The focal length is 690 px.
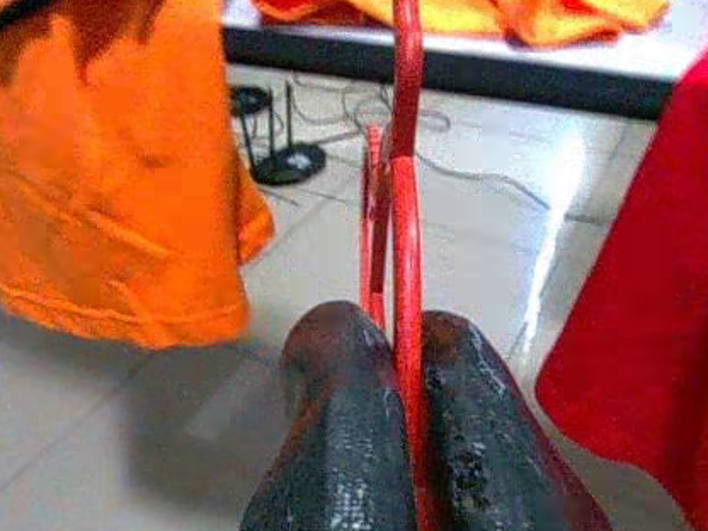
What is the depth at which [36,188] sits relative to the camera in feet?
1.33

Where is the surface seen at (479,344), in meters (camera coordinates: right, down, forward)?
(0.015, 0.009, 0.082)

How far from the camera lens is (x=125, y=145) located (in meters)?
0.39

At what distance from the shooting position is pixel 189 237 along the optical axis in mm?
424

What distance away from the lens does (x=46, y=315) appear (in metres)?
0.48

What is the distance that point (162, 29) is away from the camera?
0.36 meters

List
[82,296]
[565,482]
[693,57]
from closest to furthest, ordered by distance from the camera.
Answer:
[565,482] → [693,57] → [82,296]

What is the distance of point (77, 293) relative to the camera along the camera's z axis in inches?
17.82

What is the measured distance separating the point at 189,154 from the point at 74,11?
0.09 meters

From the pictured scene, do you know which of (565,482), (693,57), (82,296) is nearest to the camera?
(565,482)

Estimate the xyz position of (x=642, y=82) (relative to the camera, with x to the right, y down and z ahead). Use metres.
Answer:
(0.133, -0.084, 0.320)

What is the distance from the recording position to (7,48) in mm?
371

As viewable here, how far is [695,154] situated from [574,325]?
0.401ft

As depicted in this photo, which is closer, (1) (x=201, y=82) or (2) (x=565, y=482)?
(2) (x=565, y=482)

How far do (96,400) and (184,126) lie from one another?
32.05 inches

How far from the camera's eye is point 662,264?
0.34m

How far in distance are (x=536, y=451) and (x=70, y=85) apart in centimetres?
37.2

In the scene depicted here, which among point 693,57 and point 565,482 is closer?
point 565,482

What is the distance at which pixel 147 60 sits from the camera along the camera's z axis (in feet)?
1.22

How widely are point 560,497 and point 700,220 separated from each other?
294mm

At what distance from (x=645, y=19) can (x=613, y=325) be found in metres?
0.16

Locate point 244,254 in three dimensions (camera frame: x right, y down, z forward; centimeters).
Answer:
(-7.4, -0.8, 45.6)
